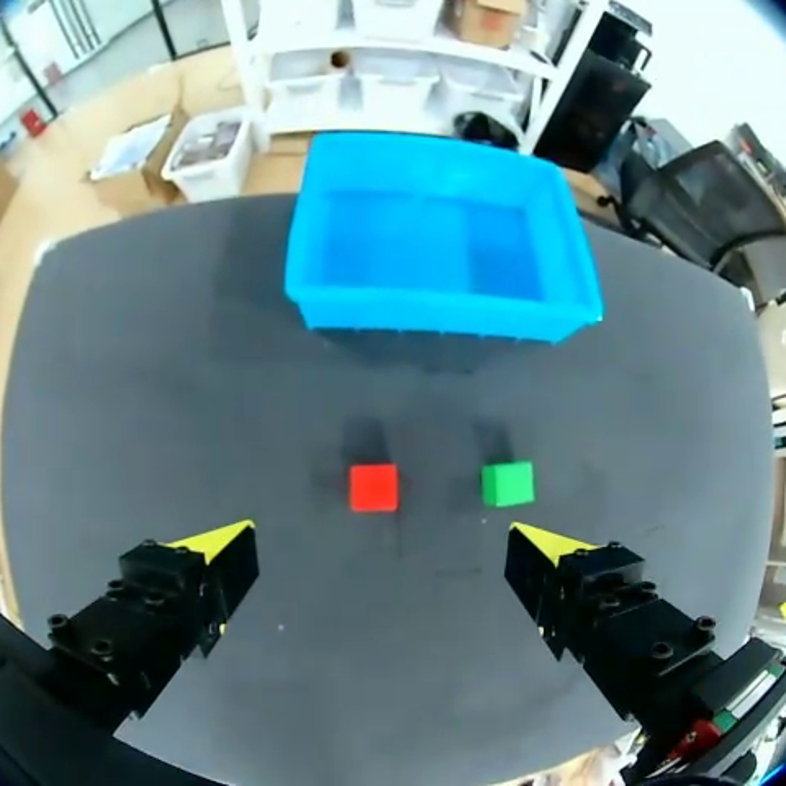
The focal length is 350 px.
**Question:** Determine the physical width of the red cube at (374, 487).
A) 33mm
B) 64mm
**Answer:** A

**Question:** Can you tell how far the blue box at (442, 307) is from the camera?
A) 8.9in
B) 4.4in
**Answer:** A

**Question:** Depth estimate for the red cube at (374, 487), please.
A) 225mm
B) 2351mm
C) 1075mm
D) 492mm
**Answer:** A

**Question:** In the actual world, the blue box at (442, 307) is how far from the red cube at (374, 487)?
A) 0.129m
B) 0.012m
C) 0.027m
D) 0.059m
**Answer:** A

